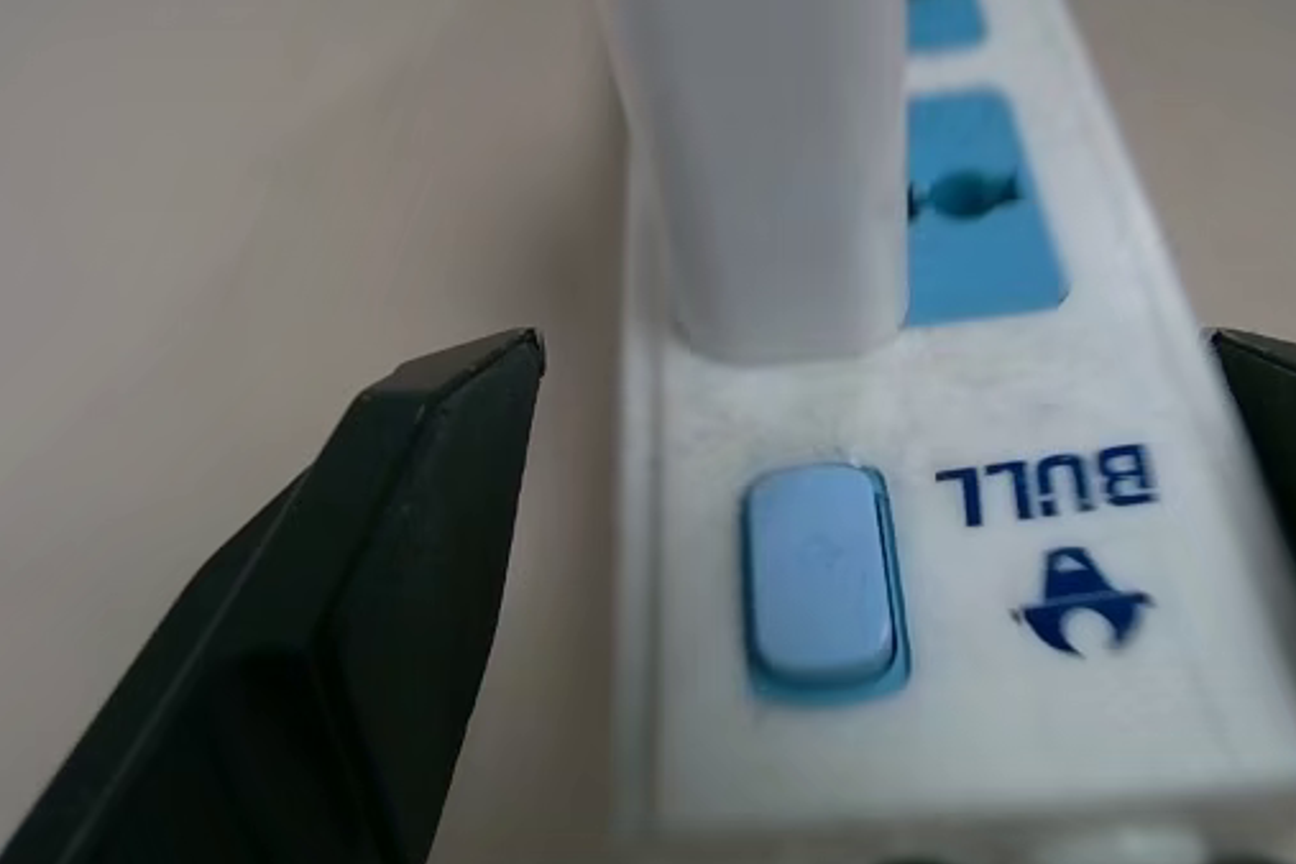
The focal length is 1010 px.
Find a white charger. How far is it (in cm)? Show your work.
Location: (747, 29)
Endpoints: (606, 35), (905, 18)
Span in pixels = sqrt((905 - 606)^2 + (35 - 18)^2) = 299 px
Actual span ≈ 2.3 cm
Depth = focal length * actual span / span in pixels = 1010 * 2.3 / 299 = 7.8 cm
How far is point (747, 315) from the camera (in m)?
0.09
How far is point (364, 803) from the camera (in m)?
0.06
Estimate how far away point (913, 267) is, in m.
0.10
